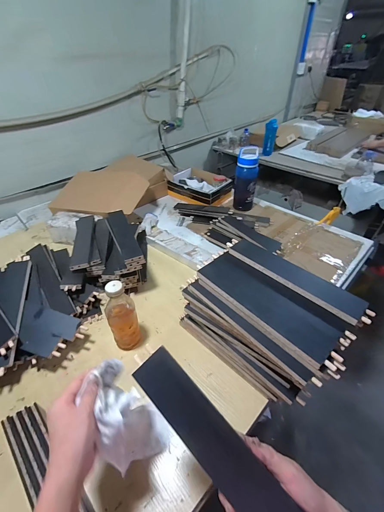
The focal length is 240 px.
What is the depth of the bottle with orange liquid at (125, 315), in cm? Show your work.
Edge pixels: (110, 281), (133, 349)
True size ~ 17.6 cm
Size in pixels = sqrt((133 - 110)**2 + (349 - 281)**2) = 72 px
Distance from the camera = focal length * true size / size in pixels = 240 * 17.6 / 72 = 58.7 cm
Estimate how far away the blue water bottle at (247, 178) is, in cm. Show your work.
Edge pixels: (250, 145), (241, 211)
True size ~ 31.8 cm
Size in pixels = sqrt((250 - 241)**2 + (211 - 145)**2) = 67 px
Distance from the camera = focal length * true size / size in pixels = 240 * 31.8 / 67 = 113.9 cm
